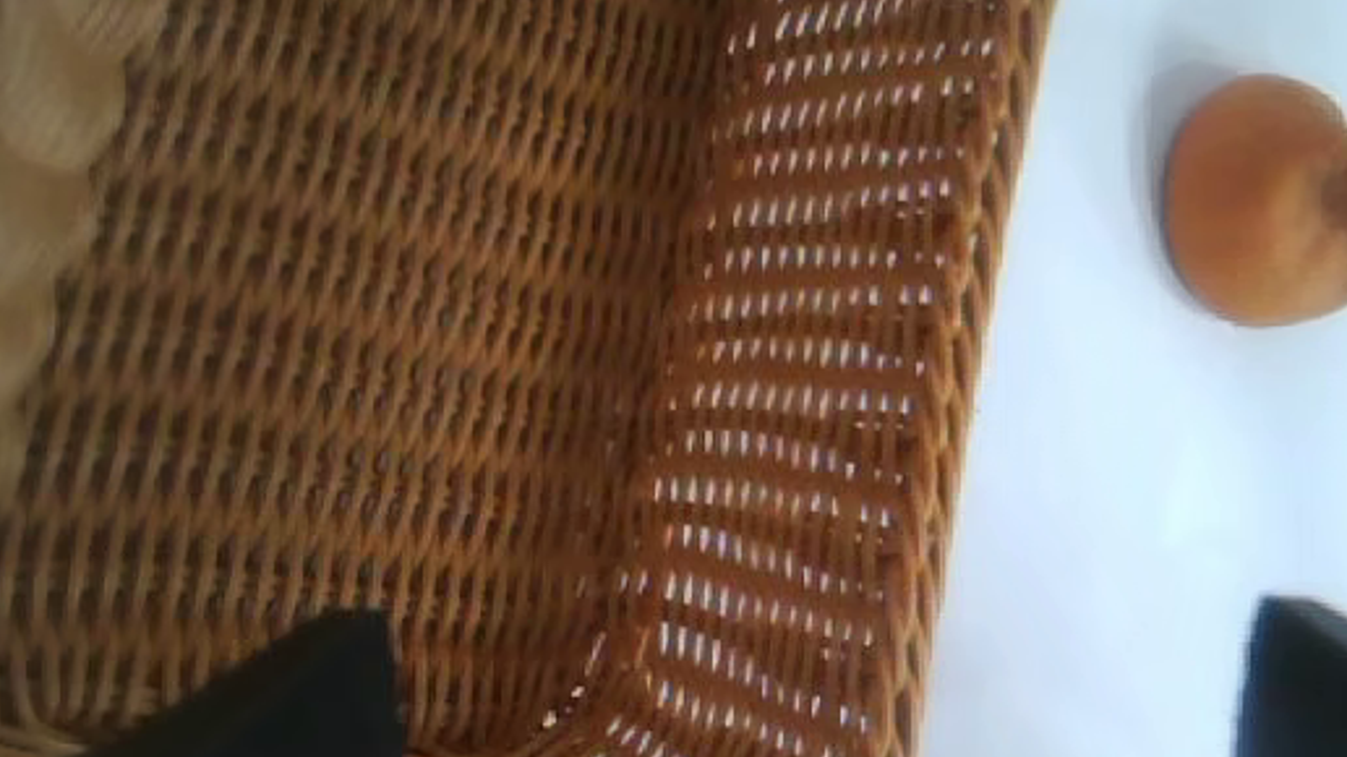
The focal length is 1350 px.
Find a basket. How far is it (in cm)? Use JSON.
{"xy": [526, 293], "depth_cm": 30.1}
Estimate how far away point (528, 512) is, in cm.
30.2
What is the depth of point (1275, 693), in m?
0.116
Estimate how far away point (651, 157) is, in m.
0.319
